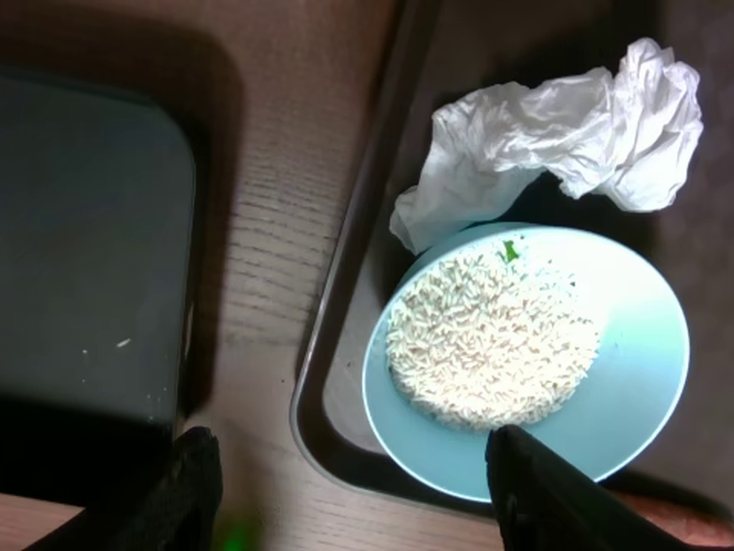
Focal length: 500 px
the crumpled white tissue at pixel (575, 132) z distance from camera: 16.3 cm
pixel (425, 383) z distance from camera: 22.0 cm
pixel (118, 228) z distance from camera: 21.2 cm
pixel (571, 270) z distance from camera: 21.1 cm
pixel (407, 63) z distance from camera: 18.9 cm
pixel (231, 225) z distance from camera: 21.5 cm
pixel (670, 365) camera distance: 19.0 cm
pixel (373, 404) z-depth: 19.6 cm
